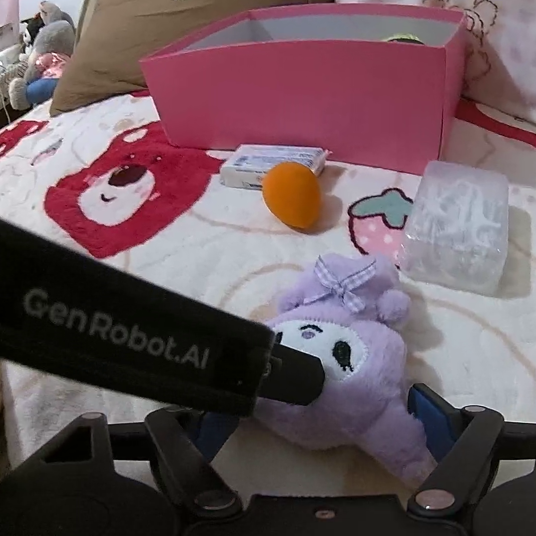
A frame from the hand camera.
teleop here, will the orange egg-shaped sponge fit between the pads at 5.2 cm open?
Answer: yep
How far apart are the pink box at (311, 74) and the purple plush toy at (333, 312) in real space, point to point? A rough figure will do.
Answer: 20 cm
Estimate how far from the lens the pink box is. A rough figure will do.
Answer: 24 cm
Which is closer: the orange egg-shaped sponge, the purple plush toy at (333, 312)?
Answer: the purple plush toy
